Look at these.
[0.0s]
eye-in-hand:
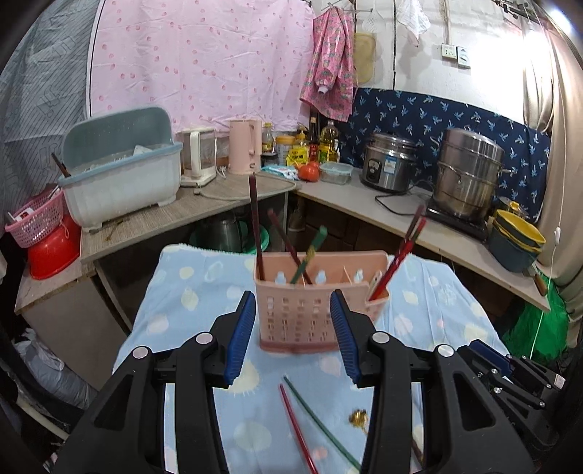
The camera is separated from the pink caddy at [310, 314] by 27 centimetres.
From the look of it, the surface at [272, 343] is 31 centimetres from the camera.
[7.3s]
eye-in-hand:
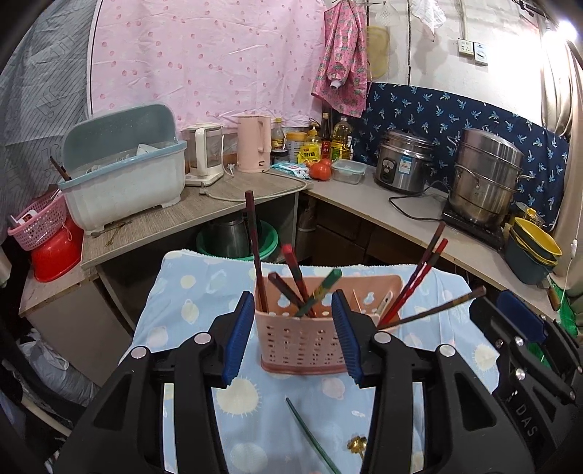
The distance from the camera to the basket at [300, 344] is 25 centimetres.
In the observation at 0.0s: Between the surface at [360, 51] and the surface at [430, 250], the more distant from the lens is the surface at [360, 51].
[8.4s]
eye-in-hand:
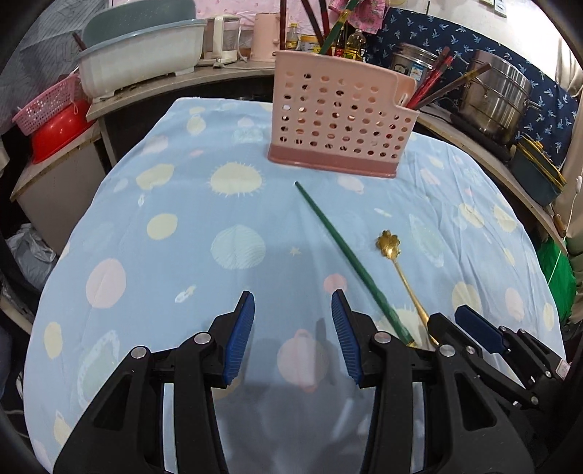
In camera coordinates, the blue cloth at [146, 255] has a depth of 17 centimetres.
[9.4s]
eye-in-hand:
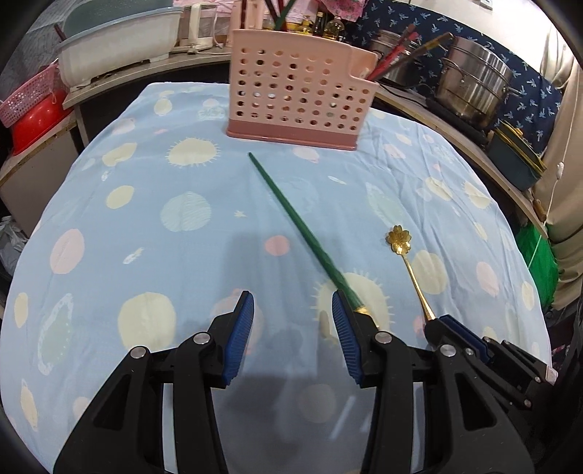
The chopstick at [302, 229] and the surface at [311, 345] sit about 9 centimetres from each other.
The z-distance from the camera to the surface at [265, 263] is 16 centimetres.
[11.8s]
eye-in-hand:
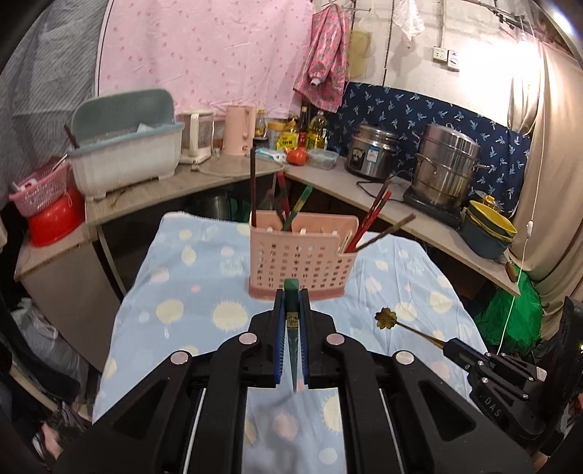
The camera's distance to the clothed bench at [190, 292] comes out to 38 centimetres.
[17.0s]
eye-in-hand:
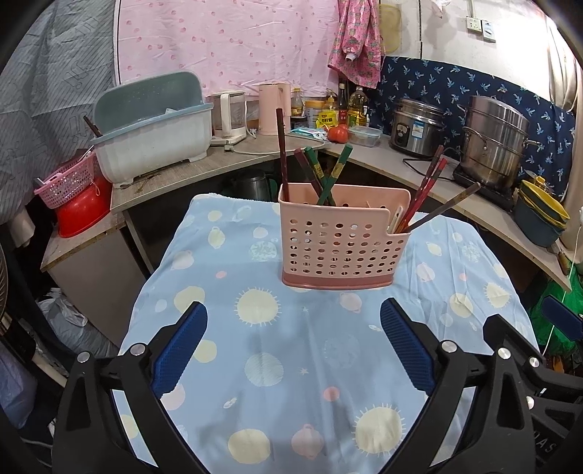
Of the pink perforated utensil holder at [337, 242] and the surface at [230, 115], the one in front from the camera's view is the pink perforated utensil holder at [337, 242].
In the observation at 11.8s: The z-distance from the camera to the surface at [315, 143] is 119 centimetres.
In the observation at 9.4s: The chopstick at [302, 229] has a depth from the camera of 19 centimetres.
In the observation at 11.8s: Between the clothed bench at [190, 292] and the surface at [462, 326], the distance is 57 centimetres.
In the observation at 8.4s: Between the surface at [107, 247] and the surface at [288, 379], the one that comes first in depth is the surface at [288, 379].
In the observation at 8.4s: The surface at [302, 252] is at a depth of 19 centimetres.
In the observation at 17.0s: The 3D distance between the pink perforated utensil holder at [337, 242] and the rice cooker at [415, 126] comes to 83 centimetres.
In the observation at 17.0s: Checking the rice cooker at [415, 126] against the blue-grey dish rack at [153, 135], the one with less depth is the blue-grey dish rack.
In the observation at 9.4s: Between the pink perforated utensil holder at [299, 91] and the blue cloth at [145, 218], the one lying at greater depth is the pink perforated utensil holder.
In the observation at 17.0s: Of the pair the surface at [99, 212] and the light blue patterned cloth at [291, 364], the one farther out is the surface at [99, 212].
